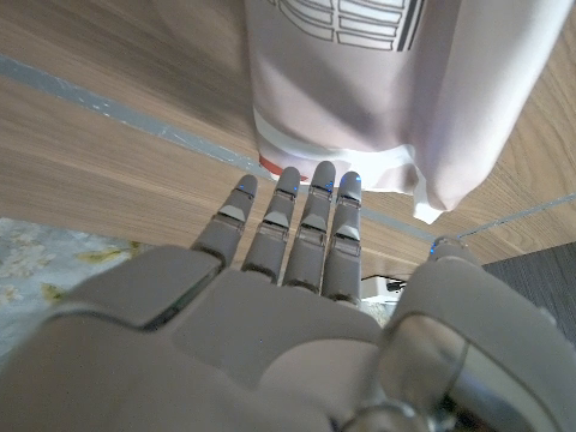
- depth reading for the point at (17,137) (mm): 248
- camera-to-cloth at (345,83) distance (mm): 144
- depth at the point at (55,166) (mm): 279
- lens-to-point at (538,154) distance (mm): 233
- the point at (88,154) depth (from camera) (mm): 263
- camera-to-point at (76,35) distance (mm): 172
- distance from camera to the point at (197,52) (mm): 174
